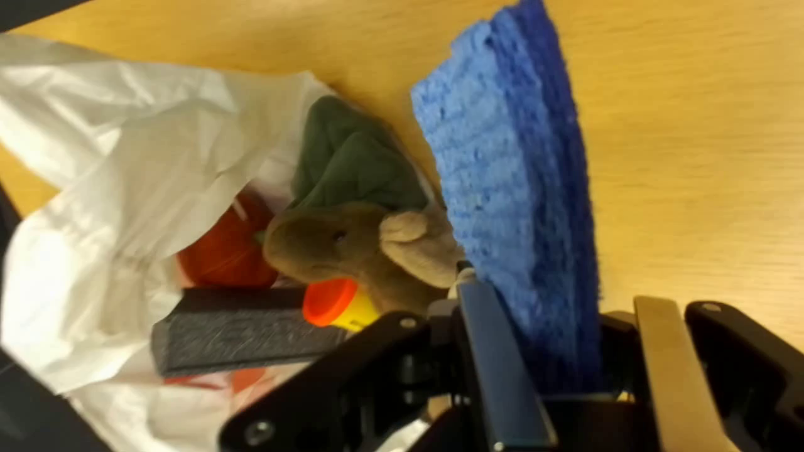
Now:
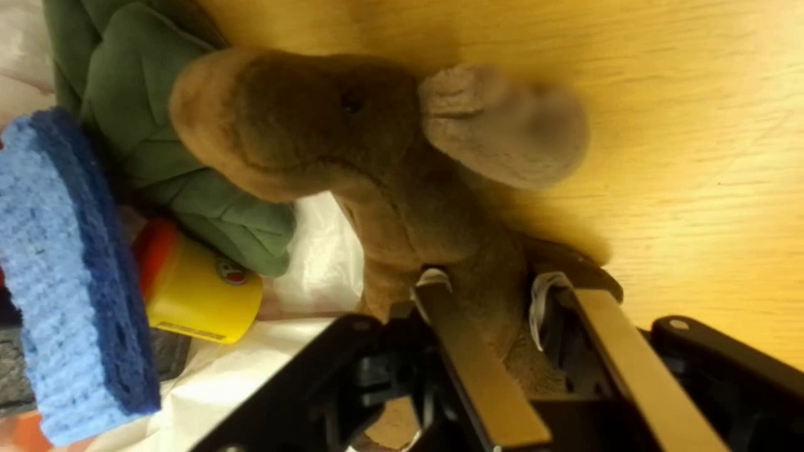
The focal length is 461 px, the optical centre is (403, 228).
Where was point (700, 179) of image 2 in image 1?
[683, 248]
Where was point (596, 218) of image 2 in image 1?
[611, 267]
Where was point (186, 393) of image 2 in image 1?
hidden
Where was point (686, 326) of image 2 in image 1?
on the gripper
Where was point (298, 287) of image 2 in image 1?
hidden
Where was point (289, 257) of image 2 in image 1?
hidden
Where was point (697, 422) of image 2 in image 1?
on the gripper
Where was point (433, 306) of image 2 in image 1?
on the gripper
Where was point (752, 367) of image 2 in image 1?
on the gripper
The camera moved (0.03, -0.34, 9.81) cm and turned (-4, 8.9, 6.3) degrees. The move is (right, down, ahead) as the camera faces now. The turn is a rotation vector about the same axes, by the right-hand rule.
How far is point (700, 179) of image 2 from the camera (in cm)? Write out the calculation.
Match in image 1: (683, 248)
Lens distortion: small
Without the rotation = (683, 248) rotated by (4, -8.9, -6.3) degrees = (592, 191)
Parallax in x = 592 - 700 = -108 px
Pixels from centre = 592 - 403 = 189 px
Depth = (focal length · move right - pixels from centre · move ahead) / parallax = (461 · 0.03 - 189 · 9.81) / (-108) = (13.83 - 1854.09) / (-108) = -1840.26 / (-108) = 17.0 cm
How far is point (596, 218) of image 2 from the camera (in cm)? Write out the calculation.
Match in image 1: (611, 267)
Lens distortion: small
Without the rotation = (611, 267) rotated by (4, -8.9, -6.3) degrees = (531, 216)
Parallax in x = 531 - 596 = -65 px
Pixels from centre = 531 - 403 = 128 px
Depth = (focal length · move right - pixels from centre · move ahead) / parallax = (461 · 0.03 - 128 · 9.81) / (-65) = (13.83 - 1255.68) / (-65) = -1241.85 / (-65) = 19.1 cm
